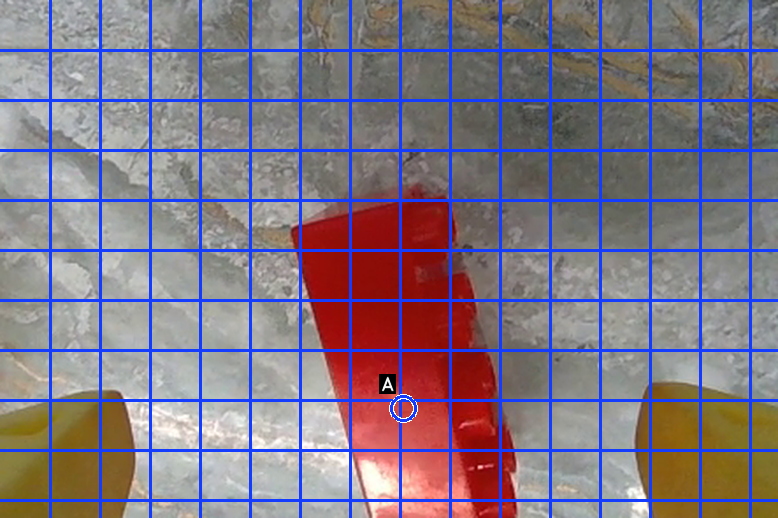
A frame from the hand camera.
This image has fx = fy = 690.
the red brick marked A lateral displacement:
3 millimetres to the right
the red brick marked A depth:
115 millimetres
